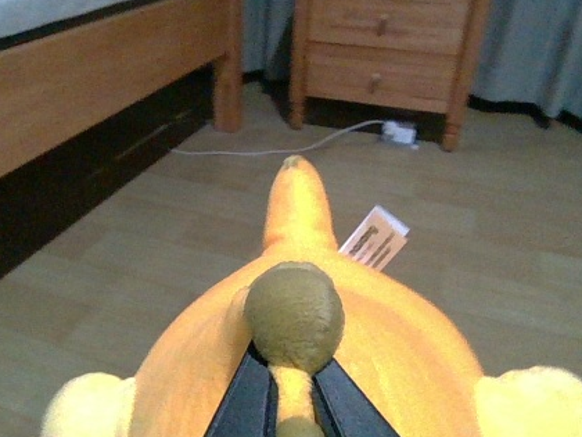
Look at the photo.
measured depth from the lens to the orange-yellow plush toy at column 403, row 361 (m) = 0.108
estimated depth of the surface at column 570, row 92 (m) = 1.741
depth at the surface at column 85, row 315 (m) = 0.883
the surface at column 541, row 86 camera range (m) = 1.786
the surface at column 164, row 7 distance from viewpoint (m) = 1.098
